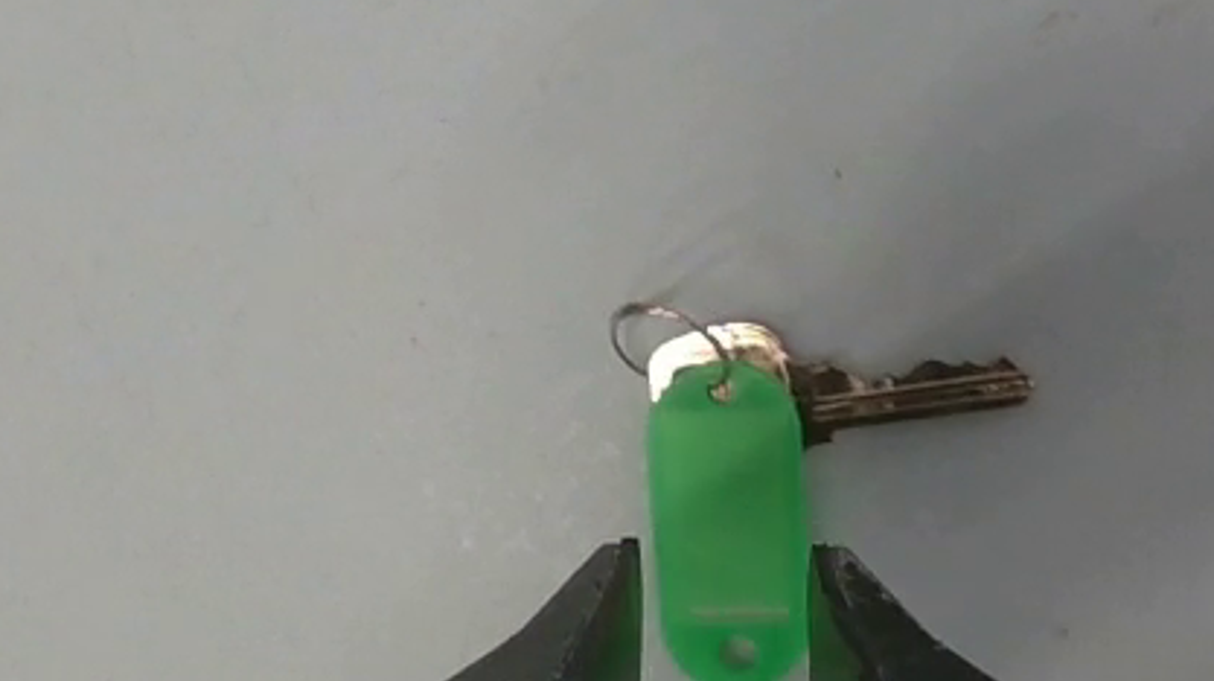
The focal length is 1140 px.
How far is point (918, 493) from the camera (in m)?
0.162
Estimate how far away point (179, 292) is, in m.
0.173
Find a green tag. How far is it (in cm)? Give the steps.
Position in the image: (729, 510)
Edges: (652, 532), (803, 522)
Apparent size = sqrt((803 - 652)**2 + (532 - 522)**2) = 151 px
True size ~ 2.1 cm
Depth = focal length * true size / apparent size = 1140 * 2.1 / 151 = 15.9 cm
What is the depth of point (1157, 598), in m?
0.160
